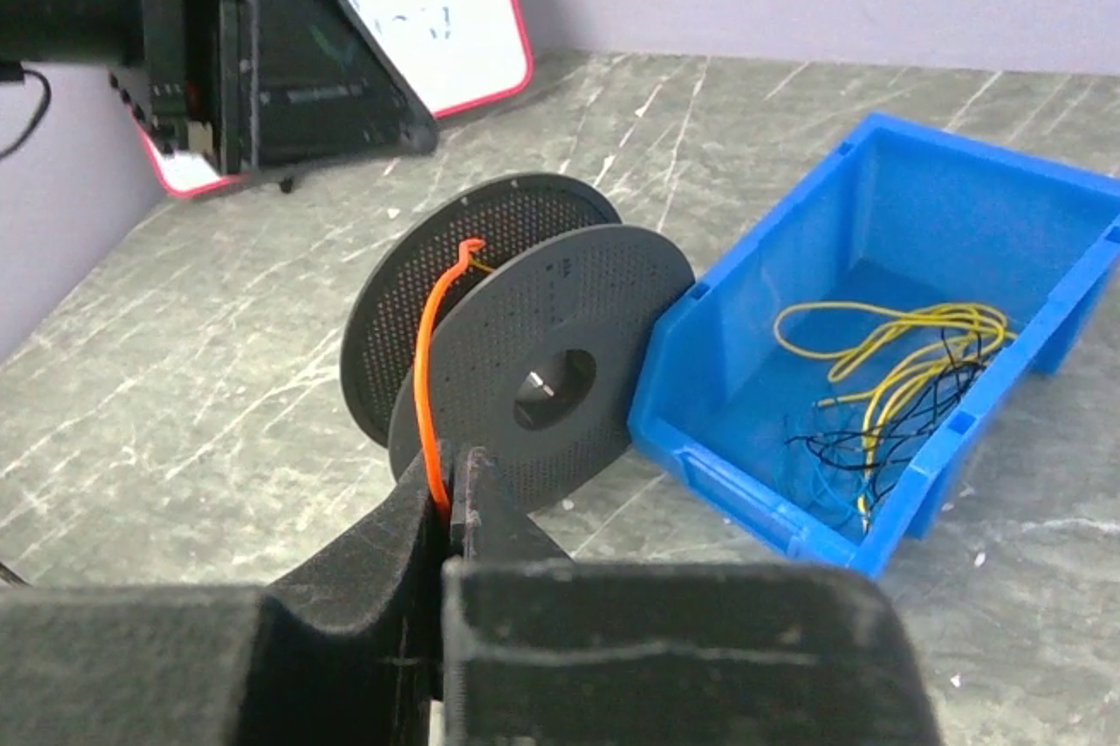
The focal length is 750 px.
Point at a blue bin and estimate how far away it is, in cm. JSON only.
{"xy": [927, 219], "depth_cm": 46.1}
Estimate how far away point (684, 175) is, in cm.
63.0
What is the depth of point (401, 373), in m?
0.40
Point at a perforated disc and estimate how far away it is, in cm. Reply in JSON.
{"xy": [519, 211], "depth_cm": 39.9}
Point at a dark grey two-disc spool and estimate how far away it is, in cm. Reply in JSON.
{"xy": [538, 341], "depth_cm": 37.4}
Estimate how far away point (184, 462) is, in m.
0.60
